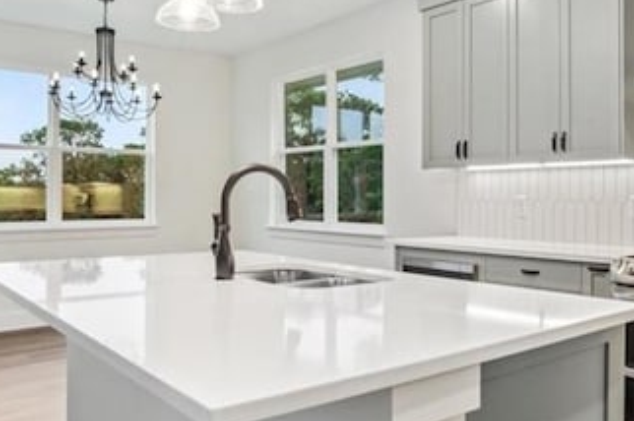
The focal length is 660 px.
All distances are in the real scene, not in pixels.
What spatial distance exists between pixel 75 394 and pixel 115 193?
407 centimetres

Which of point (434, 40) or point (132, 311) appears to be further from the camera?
point (434, 40)

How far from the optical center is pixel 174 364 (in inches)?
45.9

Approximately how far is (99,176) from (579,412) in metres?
5.83

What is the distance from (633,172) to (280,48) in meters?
3.97

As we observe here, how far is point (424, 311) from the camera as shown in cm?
157

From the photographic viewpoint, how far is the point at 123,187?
681 cm

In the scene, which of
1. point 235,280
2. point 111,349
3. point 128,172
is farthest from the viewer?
point 128,172

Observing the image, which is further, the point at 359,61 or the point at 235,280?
the point at 359,61

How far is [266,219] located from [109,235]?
1.45 m

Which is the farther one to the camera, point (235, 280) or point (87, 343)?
point (235, 280)

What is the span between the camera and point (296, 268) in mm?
2605

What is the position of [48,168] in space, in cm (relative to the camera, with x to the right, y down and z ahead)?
(-235, -39, 641)

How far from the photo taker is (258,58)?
22.4 ft

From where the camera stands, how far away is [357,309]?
162cm

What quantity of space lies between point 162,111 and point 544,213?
431 cm

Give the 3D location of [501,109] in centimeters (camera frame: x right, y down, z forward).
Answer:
(107, -59, 371)

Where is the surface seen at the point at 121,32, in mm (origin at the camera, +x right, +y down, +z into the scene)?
(-1727, -1620, 6315)

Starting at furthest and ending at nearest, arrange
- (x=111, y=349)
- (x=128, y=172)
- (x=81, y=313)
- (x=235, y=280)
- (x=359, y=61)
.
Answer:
1. (x=128, y=172)
2. (x=359, y=61)
3. (x=235, y=280)
4. (x=81, y=313)
5. (x=111, y=349)

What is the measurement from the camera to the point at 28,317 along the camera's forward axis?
6.52 metres

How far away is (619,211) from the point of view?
3.42 m

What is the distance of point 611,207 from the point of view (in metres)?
3.46

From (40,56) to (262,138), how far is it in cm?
204
